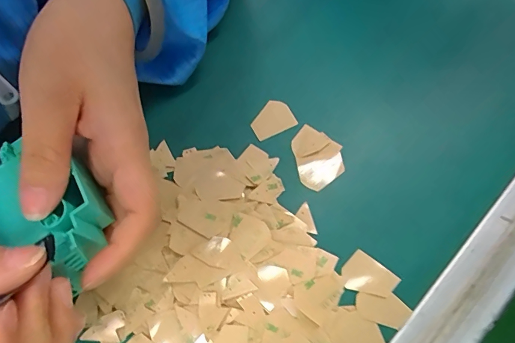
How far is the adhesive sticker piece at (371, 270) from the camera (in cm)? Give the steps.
Opposite edges: (345, 262), (389, 294)
Actual size ≈ 3.2 cm
Size in the image = √((389 − 345)² + (294 − 262)²) = 54 px
Focal length ≈ 400 px
Distance from the camera = focal length × actual size ÷ size in the image = 400 × 3.2 ÷ 54 = 23.7 cm
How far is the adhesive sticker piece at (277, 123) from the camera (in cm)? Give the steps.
Opposite edges: (252, 129), (290, 109)
Actual size ≈ 2.9 cm
Size in the image = √((290 − 252)² + (129 − 109)²) = 43 px
Distance from the camera = focal length × actual size ÷ size in the image = 400 × 2.9 ÷ 43 = 27.0 cm
